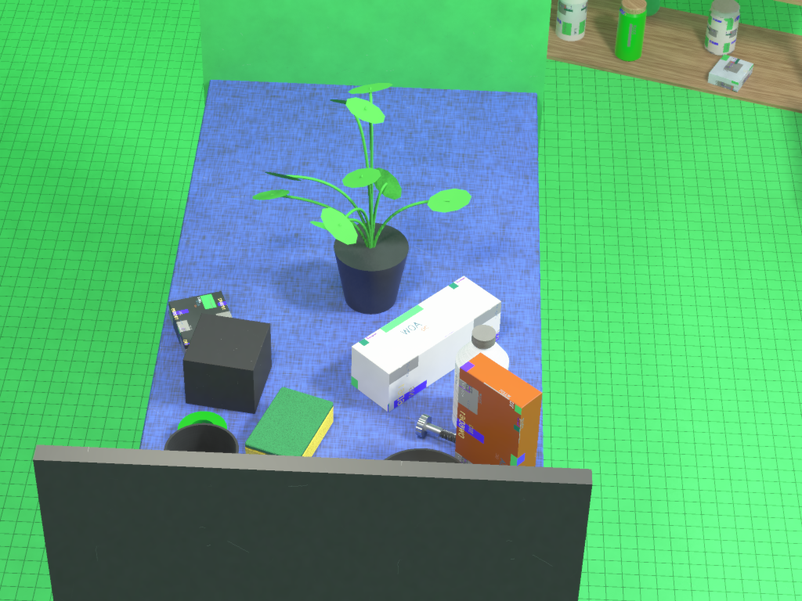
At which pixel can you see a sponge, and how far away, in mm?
[291,425], 2517 mm

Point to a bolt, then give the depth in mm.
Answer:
(432,429), 2540 mm

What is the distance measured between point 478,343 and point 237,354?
311mm

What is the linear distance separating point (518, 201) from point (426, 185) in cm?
13.7

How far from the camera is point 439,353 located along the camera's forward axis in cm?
260.3

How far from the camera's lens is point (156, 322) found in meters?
3.808

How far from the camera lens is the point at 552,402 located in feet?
12.035

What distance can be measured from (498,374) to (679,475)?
4.022 feet

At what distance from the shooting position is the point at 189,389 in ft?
8.439

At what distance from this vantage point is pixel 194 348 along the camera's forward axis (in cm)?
255.4

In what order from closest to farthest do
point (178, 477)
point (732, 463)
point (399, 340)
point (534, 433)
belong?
point (178, 477)
point (534, 433)
point (399, 340)
point (732, 463)

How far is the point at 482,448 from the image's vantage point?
2450 millimetres

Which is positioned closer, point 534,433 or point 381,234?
point 534,433

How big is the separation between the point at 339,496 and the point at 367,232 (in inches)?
31.36

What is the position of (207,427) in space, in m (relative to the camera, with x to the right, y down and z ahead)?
(-0.232, 0.153, 2.413)

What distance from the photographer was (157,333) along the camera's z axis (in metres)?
3.784

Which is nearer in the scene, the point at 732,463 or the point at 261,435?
the point at 261,435

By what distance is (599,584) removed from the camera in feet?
10.982

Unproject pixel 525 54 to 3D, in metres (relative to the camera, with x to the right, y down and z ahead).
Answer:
(0.191, -0.377, 3.070)
